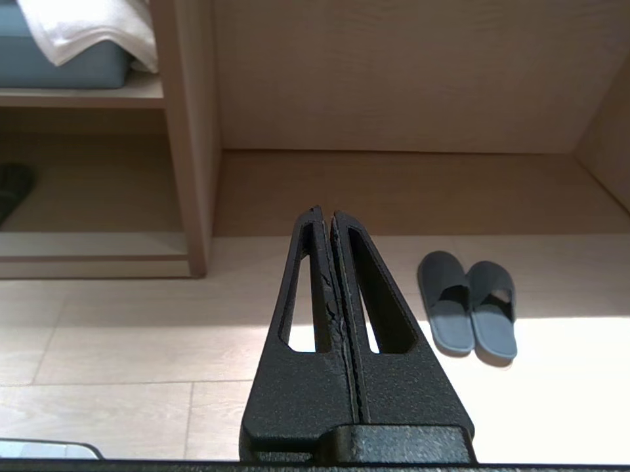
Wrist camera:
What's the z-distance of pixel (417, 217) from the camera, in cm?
115.3cm
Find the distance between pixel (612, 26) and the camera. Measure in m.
1.171m
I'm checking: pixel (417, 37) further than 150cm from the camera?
no
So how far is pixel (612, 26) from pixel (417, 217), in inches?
29.2in
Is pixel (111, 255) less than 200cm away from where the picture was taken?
yes
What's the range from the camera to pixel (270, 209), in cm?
112.7cm
